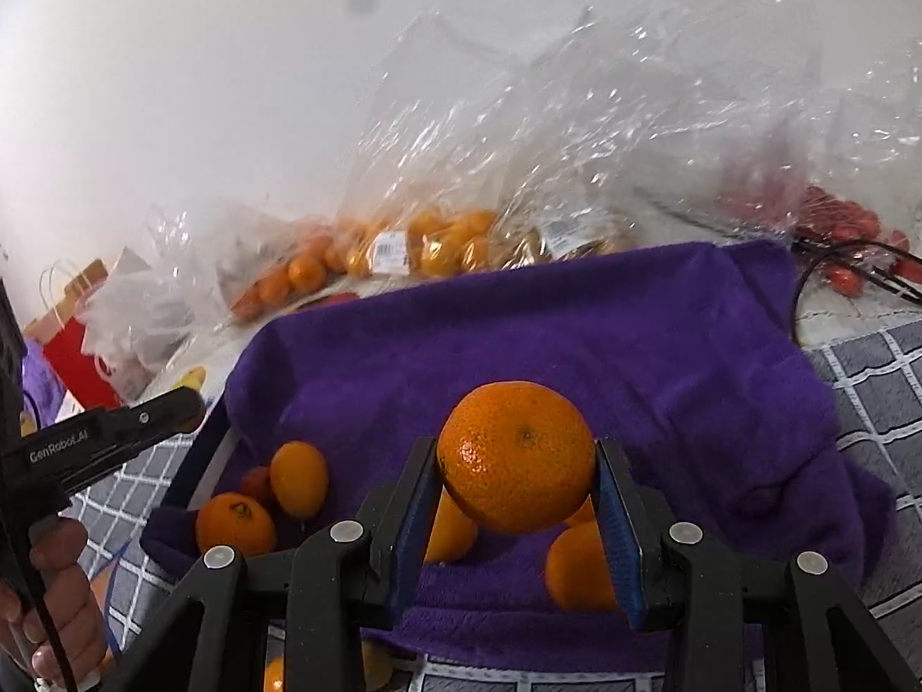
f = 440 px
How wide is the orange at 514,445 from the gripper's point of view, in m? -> approximately 0.039 metres
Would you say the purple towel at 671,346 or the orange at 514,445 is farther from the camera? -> the purple towel
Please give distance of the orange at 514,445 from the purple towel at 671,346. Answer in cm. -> approximately 15.4 centimetres
